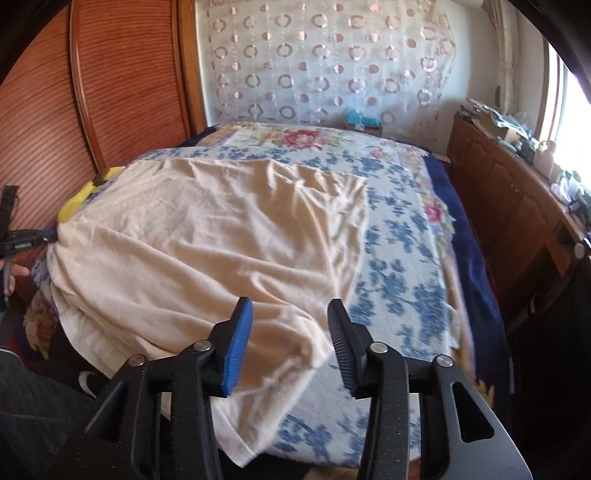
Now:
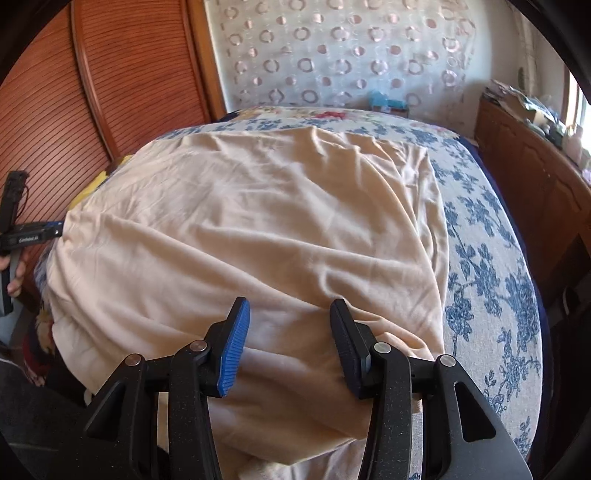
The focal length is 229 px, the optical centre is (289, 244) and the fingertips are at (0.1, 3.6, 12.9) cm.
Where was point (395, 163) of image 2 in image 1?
[330, 194]
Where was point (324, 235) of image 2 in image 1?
[261, 251]
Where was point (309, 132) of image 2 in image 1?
[267, 165]
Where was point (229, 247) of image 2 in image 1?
[198, 259]
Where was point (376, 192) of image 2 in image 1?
[303, 221]
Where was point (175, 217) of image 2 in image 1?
[159, 234]
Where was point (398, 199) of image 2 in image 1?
[319, 226]
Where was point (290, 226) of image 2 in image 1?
[239, 245]
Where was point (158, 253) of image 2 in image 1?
[146, 261]
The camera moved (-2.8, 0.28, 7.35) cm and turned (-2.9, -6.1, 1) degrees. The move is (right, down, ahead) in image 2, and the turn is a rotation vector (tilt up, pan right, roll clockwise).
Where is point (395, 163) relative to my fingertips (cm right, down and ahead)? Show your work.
Same point in image 1: (330, 194)
Lens distortion: too large to triangulate
Depth ≈ 21.6 cm
Right of the camera ≈ 11.4 cm
Down from the camera ≈ -8.8 cm
Offset = (right, down, depth) − fingertips = (11.4, -8.8, 21.6) − (0.1, 3.6, 12.9) = (11.3, -12.4, 8.7) cm
Would closing now pinch that exact spot? no
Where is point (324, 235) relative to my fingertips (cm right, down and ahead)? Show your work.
Same point in image 1: (261, 251)
Lens distortion: small
Corrected for the turn = (261, 251) rotated by (2.9, 6.1, -1) degrees = (286, 240)
Parallax in x = 286 − 324 = -38 px
Pixels from centre = 286 − 289 = -3 px
Depth = (focal length × move right − pixels from centre × move ahead) / parallax = (229 × (-2.8) − (-3) × 7.35) / (-38) = (-641.2 − (-22.05)) / (-38) = -619.15 / (-38) = 16.3 cm
Right of the camera = (x − centre x) × depth / focal length = (324 − 289) × 16.3 / 229 = 2.5 cm
Down from the camera = (y − centre y) × depth / focal length = (235 − 244) × 16.3 / 229 = -0.6 cm
Offset = (right, down, depth) − fingertips = (2.5, -0.6, 16.3) − (0.1, 3.6, 12.9) = (2.4, -4.2, 3.4) cm
Would closing now pinch that exact spot? no
